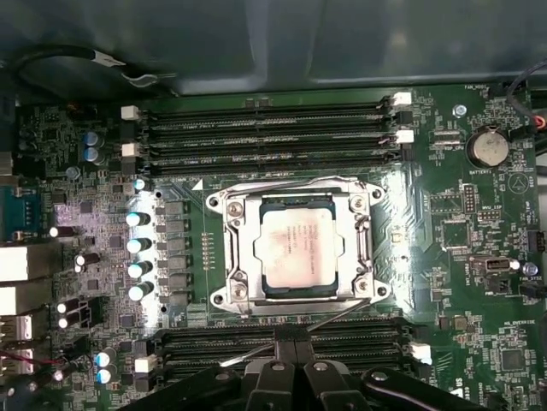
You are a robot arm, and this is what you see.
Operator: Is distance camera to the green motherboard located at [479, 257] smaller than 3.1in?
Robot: nope
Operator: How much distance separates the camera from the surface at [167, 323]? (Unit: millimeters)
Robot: approx. 195mm
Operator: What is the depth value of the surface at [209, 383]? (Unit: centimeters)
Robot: approx. 9.9cm
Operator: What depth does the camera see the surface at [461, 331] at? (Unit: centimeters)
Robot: approx. 19.5cm
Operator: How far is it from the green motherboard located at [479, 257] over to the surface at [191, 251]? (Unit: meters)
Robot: approx. 0.167m
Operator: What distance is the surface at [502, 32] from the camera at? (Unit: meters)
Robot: approx. 0.147m
